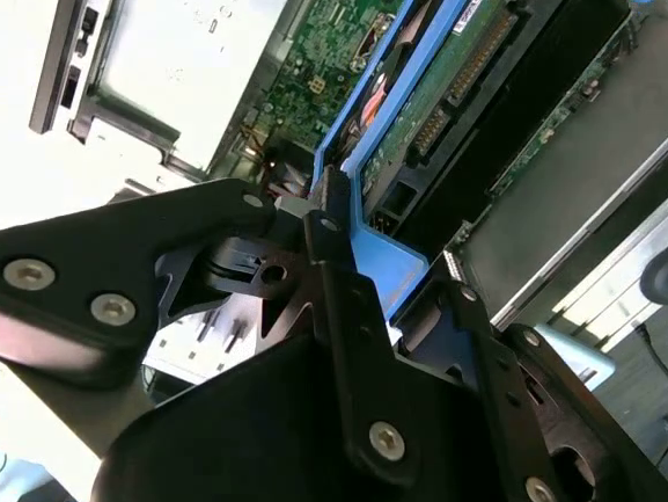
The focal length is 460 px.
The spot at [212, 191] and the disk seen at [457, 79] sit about 7.2 centimetres from each other.
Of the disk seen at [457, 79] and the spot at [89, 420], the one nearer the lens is the spot at [89, 420].
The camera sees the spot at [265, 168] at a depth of 37.0 centimetres.
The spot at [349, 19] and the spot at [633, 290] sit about 44.3 centimetres from each other.
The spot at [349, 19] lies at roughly 37.5 centimetres from the camera.
